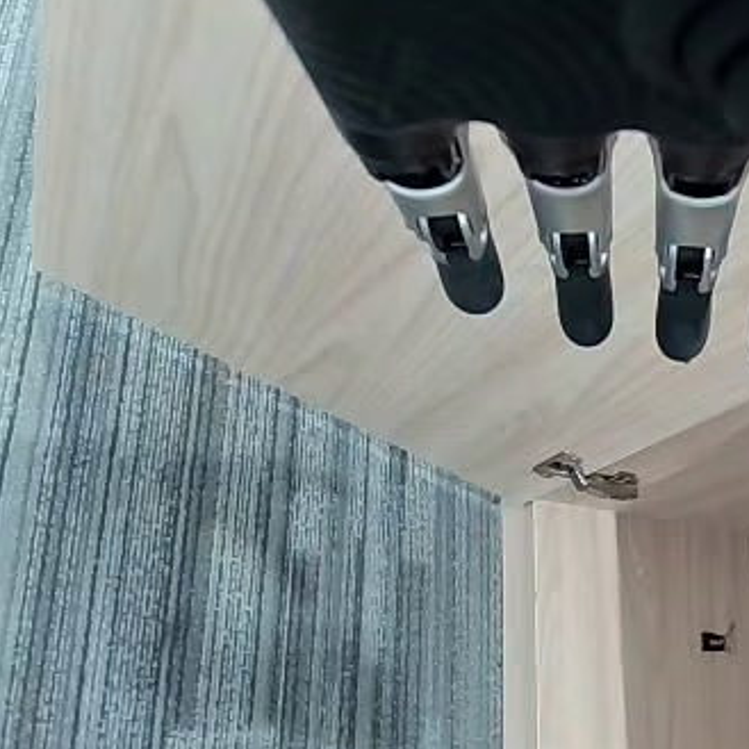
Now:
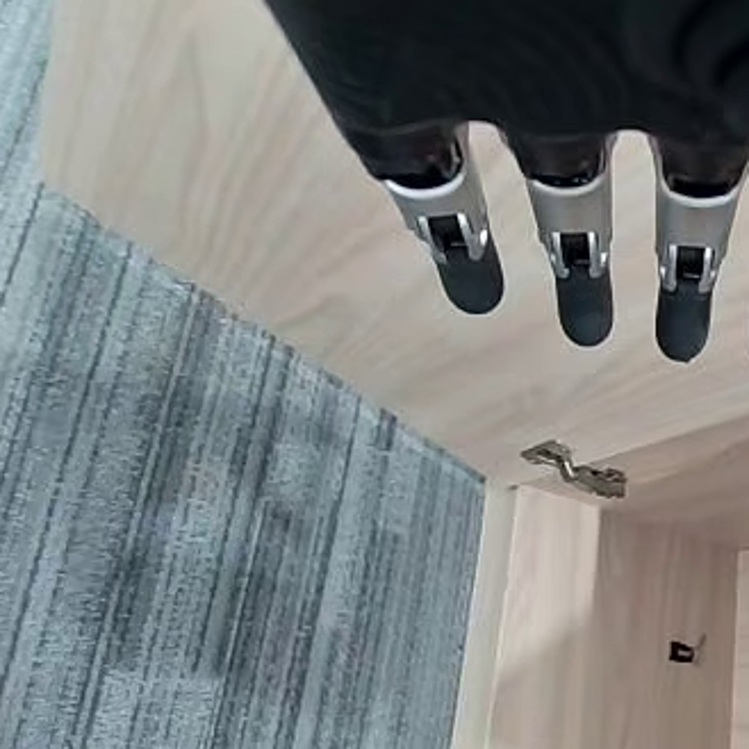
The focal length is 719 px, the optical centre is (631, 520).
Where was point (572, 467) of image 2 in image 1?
[584, 476]
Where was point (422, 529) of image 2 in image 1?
[446, 556]
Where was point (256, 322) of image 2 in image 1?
[260, 378]
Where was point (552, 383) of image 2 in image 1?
[557, 395]
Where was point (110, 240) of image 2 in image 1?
[112, 319]
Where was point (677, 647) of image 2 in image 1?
[708, 637]
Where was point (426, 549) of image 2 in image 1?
[453, 574]
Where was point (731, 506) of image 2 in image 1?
[744, 492]
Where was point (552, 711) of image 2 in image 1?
[596, 715]
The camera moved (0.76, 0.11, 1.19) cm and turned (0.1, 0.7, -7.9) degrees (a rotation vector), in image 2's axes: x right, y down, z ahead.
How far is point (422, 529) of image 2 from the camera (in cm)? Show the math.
In image 1: (446, 556)
Lens distortion: small
Corrected for the turn = (446, 556) rotated by (-0.1, -0.7, 7.9) degrees = (433, 531)
Shift in x = 433 − 422 = 11 px
Pixels from centre = 433 − 631 = -198 px
Depth = (focal length × move right − pixels from centre × move ahead) ÷ shift = (719 × 0.76 − (-198) × 1.19) ÷ 11 = (546.44 − (-235.62)) ÷ 11 = 782.06 ÷ 11 = 71.1 cm
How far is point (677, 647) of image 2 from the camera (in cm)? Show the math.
In image 1: (708, 637)
Lens distortion: small
Corrected for the turn = (708, 637) rotated by (-0.1, -0.7, 7.9) degrees = (682, 647)
Shift in x = 682 − 677 = 5 px, too small to triangulate
Estimated depth ≈ 81.3 cm
